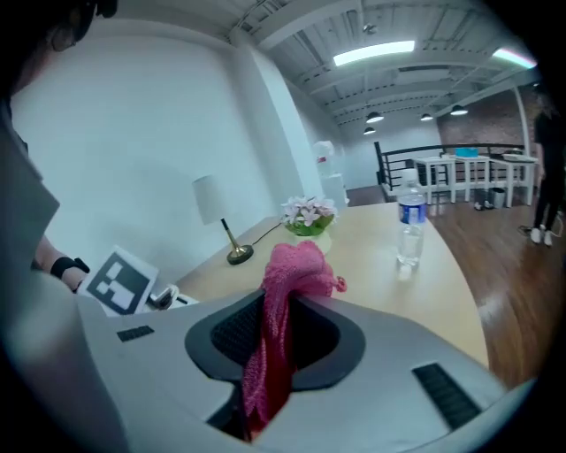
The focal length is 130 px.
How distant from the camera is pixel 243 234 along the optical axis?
882 millimetres

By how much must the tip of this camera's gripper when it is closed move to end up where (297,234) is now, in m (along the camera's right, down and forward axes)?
(0.069, -0.016, 0.344)

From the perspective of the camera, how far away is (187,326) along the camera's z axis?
0.05 metres

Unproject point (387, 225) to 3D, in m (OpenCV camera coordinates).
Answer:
(0.416, 0.004, 0.428)

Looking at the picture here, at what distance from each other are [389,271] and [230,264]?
58.1 cm

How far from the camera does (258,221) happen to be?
1.04 metres

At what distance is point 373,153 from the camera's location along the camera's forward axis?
3689 mm

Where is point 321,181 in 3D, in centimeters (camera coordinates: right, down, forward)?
(54.6, -55.2, 164.4)

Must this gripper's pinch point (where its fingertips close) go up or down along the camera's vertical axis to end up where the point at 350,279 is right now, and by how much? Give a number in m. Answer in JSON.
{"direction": "down", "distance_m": 0.086}

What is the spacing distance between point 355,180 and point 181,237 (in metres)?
5.16

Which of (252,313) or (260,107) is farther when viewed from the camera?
(260,107)

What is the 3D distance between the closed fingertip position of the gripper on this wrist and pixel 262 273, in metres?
0.36

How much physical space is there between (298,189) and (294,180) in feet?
0.29

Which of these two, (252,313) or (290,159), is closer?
(252,313)

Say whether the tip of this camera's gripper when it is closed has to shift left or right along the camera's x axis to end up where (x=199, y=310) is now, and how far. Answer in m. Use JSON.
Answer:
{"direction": "left", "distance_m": 0.038}

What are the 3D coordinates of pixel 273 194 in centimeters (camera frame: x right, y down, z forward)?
(-5.4, -28.1, 122.6)

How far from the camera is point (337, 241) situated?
18.47 inches

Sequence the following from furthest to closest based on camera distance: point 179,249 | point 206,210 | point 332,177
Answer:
point 332,177 > point 179,249 > point 206,210

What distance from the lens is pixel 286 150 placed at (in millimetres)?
1078

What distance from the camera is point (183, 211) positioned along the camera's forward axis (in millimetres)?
626

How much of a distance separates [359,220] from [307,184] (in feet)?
2.58

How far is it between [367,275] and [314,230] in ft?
0.65

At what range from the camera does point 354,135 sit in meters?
3.83

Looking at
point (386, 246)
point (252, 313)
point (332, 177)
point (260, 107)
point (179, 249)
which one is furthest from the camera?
point (332, 177)

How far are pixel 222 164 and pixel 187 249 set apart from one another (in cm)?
60.2

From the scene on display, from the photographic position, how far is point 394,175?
2442 millimetres

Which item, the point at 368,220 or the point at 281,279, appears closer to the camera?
the point at 281,279
